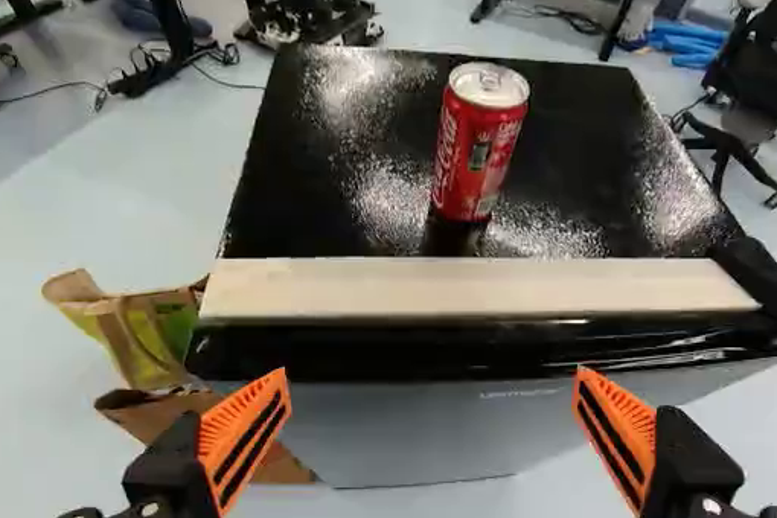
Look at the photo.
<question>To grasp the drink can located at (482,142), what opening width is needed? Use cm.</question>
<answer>~5.7 cm</answer>
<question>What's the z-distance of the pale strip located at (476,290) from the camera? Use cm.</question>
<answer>~27.7 cm</answer>
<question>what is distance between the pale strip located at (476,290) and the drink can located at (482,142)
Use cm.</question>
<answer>~10.4 cm</answer>
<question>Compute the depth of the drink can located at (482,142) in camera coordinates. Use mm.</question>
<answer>~248 mm</answer>
